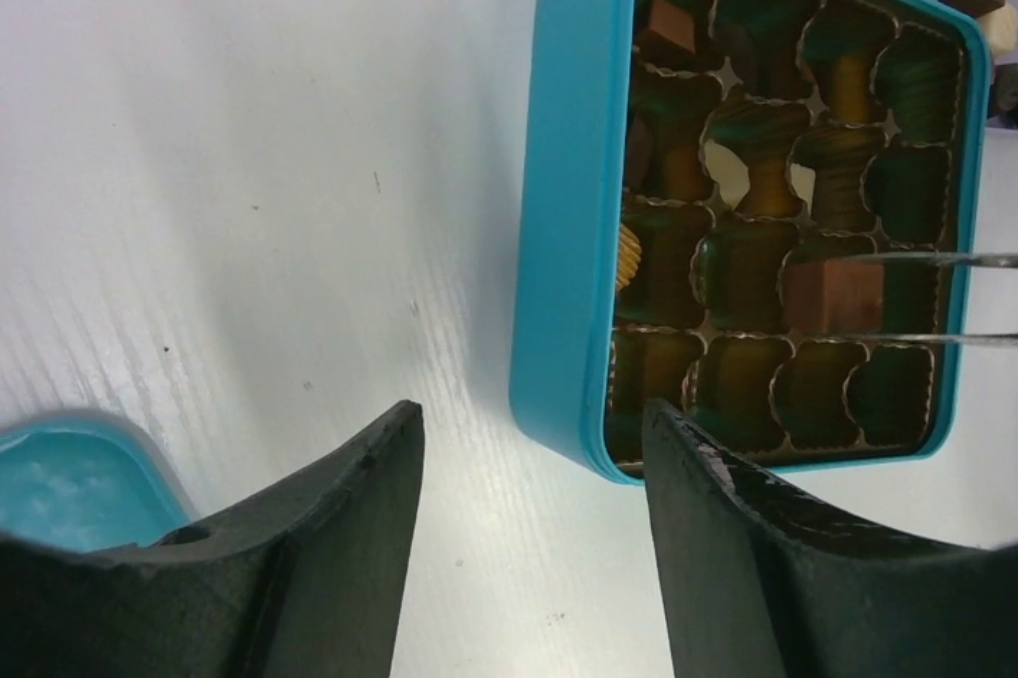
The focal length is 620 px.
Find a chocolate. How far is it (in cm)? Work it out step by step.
Position in the image: (832, 288)
Edges: (832, 261), (832, 333)
Span in pixels = 333 - 261 = 72 px
True span ≈ 2.8 cm
Distance = focal length * true span / span in pixels = 620 * 2.8 / 72 = 24.1 cm
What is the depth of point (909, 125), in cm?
27.7
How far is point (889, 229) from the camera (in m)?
0.283
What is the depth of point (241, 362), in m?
0.191
